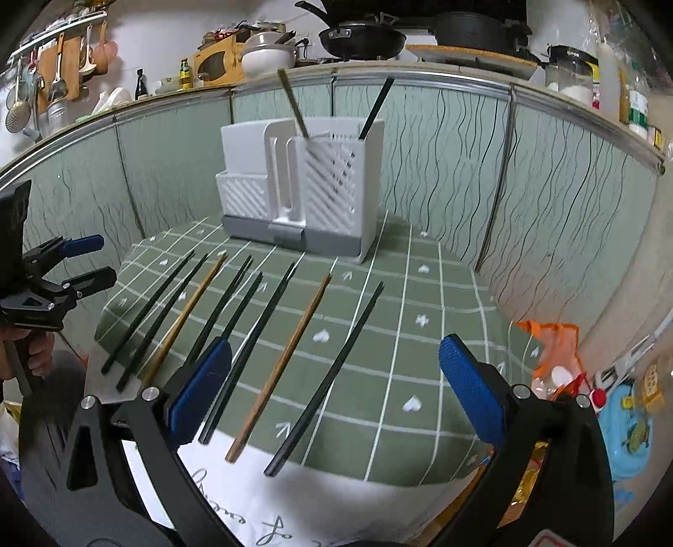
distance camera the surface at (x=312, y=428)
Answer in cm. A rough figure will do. Close to 18 cm.
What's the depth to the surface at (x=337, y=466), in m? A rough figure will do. It's 0.15 m away.
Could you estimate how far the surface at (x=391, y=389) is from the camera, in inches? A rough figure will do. Close to 8 in.
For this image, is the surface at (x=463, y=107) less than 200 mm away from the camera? No.
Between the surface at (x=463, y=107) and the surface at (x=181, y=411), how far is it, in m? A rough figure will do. approx 0.63 m
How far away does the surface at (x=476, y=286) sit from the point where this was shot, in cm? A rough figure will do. About 31 cm.
